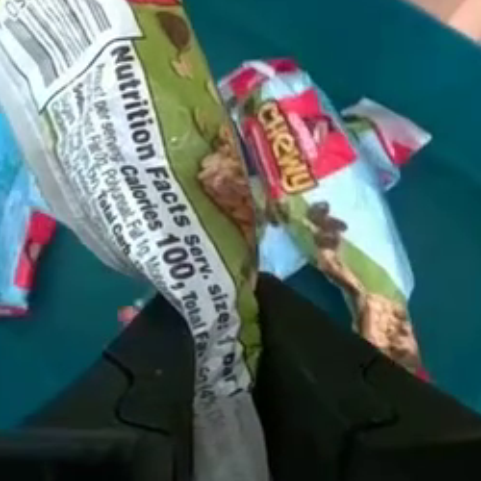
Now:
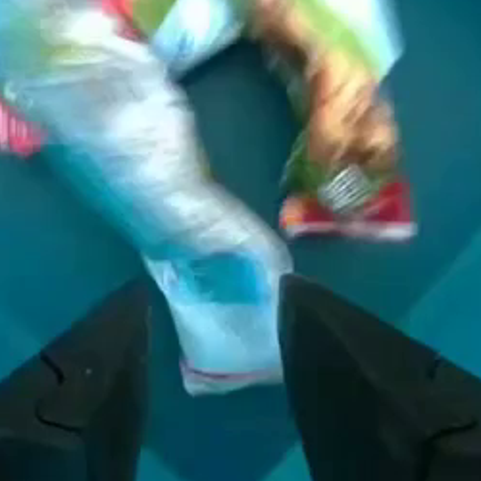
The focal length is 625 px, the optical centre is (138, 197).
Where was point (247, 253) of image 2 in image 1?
hidden
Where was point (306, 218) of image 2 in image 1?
hidden
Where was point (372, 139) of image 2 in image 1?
[402, 345]
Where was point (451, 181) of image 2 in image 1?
[462, 344]
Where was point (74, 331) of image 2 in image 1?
on the gripper
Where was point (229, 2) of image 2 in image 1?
[300, 251]
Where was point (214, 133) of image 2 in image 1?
hidden
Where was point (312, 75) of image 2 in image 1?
[361, 302]
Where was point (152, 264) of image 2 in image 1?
hidden
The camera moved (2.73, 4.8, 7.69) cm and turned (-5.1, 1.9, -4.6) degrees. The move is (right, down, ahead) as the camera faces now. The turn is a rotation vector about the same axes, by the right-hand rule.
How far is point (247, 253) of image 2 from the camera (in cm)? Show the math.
Same point in image 1: hidden, so can't triangulate
Depth by eye: about 13.9 cm
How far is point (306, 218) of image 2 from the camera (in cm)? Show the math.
Same point in image 1: hidden, so can't triangulate
Depth by eye: about 14.5 cm
